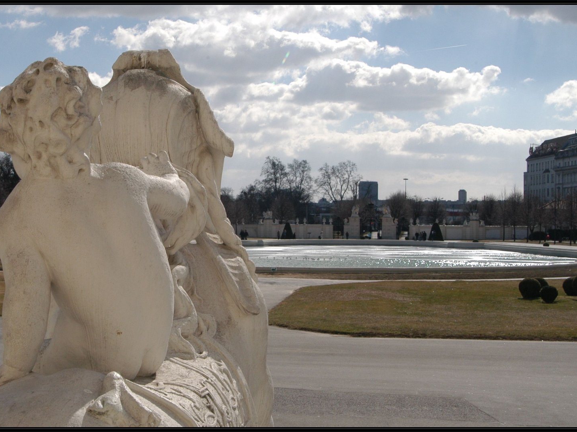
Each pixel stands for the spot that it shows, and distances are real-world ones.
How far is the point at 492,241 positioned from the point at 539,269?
32.8 m

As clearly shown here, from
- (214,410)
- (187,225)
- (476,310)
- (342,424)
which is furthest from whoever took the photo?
(476,310)

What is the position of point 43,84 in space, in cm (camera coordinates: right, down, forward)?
(-101, -54, 241)

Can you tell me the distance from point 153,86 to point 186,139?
0.43m

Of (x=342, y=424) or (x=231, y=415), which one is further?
(x=342, y=424)

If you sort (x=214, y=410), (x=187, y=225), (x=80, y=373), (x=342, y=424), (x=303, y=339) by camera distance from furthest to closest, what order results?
(x=303, y=339) → (x=342, y=424) → (x=187, y=225) → (x=214, y=410) → (x=80, y=373)

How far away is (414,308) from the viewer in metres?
14.3

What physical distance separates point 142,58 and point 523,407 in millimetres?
5456

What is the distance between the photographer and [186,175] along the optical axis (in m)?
3.76

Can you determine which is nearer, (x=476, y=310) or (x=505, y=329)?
(x=505, y=329)

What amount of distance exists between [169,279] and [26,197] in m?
0.74

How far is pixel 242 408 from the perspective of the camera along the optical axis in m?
3.46

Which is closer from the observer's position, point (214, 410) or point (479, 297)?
point (214, 410)

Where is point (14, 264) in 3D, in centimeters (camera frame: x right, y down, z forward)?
(-119, 21, 255)

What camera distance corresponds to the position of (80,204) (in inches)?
99.5

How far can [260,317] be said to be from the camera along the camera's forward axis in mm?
4153

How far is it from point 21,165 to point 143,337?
3.09ft

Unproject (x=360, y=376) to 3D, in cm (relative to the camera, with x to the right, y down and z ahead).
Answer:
(95, 213, 787)

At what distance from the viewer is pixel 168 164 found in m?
3.37

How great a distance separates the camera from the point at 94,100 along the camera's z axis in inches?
101

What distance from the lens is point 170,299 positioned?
2.85m

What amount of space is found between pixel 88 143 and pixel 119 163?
0.18 meters

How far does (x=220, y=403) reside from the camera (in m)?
3.09
